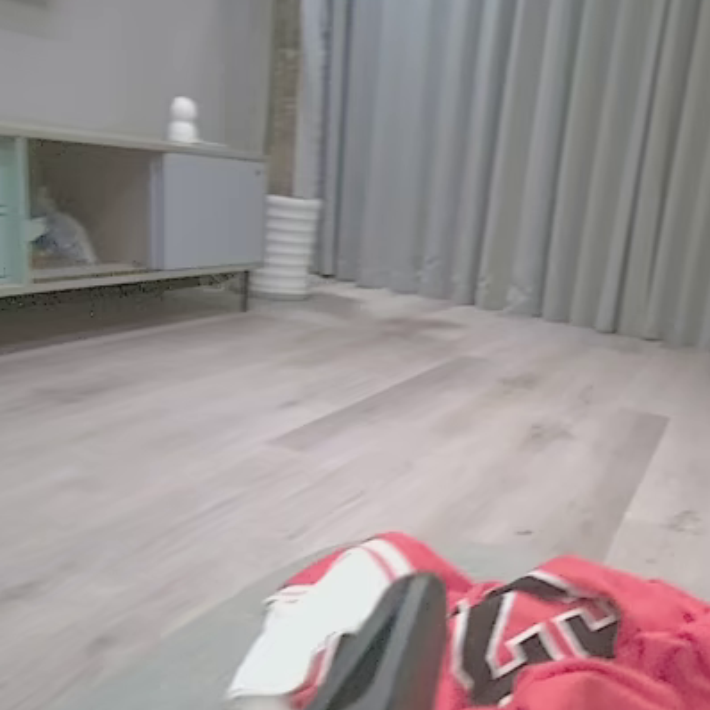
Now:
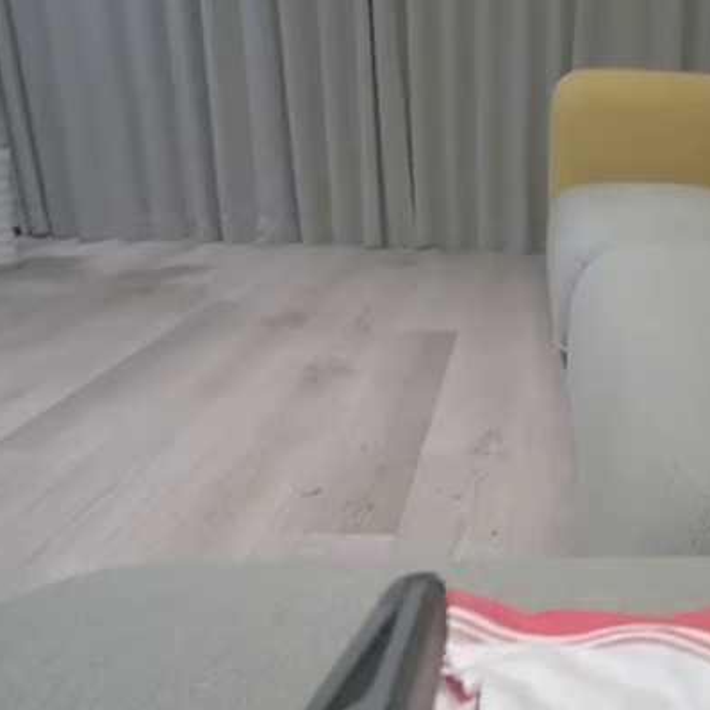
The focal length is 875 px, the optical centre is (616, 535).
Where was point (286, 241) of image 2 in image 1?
[528, 314]
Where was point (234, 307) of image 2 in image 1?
[478, 363]
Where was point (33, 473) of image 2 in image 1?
[299, 469]
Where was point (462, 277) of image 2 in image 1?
[681, 370]
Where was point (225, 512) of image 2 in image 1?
[450, 534]
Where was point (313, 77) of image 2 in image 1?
[584, 176]
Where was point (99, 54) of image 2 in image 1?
[410, 132]
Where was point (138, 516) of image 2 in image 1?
[378, 521]
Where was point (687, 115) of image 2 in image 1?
out of view
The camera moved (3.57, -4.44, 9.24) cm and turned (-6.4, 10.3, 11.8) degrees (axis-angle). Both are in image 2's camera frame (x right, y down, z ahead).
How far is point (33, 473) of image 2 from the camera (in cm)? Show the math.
In image 1: (299, 469)
Lens distortion: too large to triangulate
Depth ≈ 136.8 cm
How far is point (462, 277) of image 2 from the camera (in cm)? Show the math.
In image 1: (681, 370)
Lens distortion: small
Without the rotation = (681, 370) rotated by (6.4, -10.3, -11.8) degrees = (477, 271)
Parallax in x = 477 - 462 = 15 px
Pixels from centre = 477 - 616 = -139 px
Depth = (focal length * move right - pixels from centre * move ahead) / parallax = (875 * 3.57 - (-139) * 9.24) / 15 = (3123.75 - (-1284.36)) / 15 = 4408.11 / 15 = 293.9 cm
